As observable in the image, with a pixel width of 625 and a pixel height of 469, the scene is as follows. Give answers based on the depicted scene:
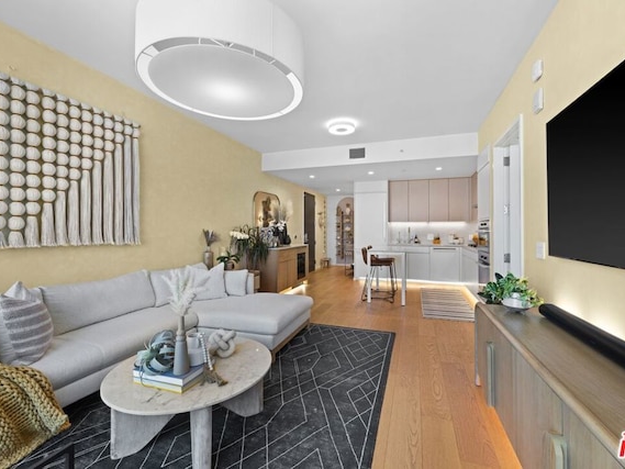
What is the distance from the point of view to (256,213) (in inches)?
221

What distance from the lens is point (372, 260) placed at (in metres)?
4.88

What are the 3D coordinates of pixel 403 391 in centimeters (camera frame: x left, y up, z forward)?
(-72, -124, 222)

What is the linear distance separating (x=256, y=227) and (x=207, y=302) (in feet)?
8.04

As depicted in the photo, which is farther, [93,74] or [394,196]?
[394,196]

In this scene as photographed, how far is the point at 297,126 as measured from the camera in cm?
432

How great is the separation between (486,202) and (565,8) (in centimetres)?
243

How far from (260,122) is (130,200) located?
204 cm

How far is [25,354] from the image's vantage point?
1826mm

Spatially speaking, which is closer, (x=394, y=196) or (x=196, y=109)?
(x=196, y=109)

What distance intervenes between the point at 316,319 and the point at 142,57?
3476 mm

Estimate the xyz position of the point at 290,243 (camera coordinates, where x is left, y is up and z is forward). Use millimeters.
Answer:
(486, -193, 6379)

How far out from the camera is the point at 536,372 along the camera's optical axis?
1.14 metres

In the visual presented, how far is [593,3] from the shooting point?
58.8 inches

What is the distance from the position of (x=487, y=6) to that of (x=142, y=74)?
2.37 m

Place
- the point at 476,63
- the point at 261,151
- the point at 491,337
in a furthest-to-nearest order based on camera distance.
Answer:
the point at 261,151 → the point at 476,63 → the point at 491,337

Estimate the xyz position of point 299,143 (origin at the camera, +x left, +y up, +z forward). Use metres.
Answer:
(0.23, 1.66, 5.14)

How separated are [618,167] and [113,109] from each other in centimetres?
404

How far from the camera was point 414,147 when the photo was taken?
15.6ft

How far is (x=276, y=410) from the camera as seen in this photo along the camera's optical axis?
2.00 meters

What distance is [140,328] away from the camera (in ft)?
7.84

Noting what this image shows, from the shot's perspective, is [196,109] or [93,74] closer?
[196,109]

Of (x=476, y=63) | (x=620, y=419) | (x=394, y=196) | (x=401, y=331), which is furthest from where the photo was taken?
(x=394, y=196)
